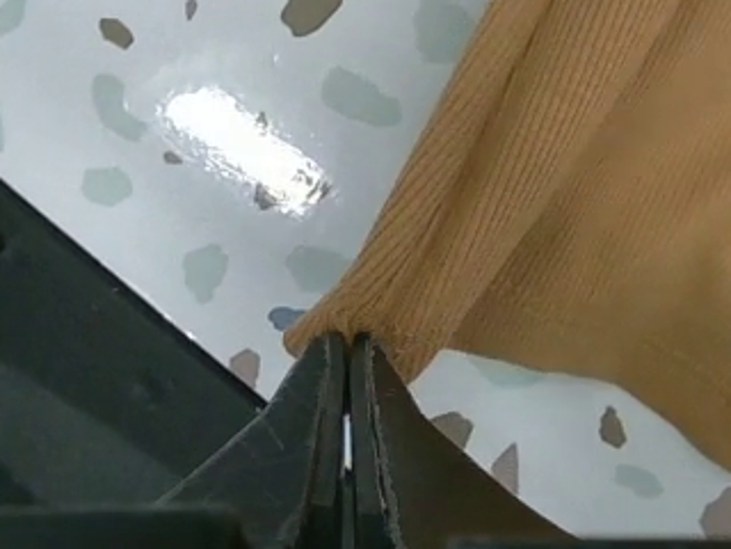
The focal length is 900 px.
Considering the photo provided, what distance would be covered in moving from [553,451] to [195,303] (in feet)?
0.33

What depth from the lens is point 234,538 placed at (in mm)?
39

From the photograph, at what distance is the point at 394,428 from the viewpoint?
0.333 feet

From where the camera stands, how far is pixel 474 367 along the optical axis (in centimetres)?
22.6

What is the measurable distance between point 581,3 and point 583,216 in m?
0.05

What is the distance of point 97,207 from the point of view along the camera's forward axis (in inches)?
9.38

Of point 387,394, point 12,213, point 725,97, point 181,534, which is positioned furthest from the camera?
point 12,213

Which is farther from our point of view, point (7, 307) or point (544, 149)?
point (7, 307)

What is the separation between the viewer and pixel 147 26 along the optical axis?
22.8 cm

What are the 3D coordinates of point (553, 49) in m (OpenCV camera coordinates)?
(0.037, -0.044, 0.177)

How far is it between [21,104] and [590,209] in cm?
15.0

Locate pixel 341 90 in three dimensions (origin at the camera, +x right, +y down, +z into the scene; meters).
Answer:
(-0.006, -0.046, 0.222)

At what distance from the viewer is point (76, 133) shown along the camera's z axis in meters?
0.24

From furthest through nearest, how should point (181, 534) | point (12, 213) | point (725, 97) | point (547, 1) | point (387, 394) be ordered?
point (12, 213) → point (725, 97) → point (547, 1) → point (387, 394) → point (181, 534)

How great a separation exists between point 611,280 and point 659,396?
0.03m

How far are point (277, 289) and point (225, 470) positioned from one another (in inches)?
5.64

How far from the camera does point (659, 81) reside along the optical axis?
196 millimetres

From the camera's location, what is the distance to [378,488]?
86 millimetres

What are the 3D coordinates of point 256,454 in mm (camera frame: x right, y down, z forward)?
(-11, 19, 95)

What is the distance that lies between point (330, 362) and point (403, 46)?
0.11 metres

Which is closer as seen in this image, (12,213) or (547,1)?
(547,1)

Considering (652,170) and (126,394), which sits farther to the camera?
(126,394)

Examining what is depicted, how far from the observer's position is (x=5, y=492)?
0.25 m
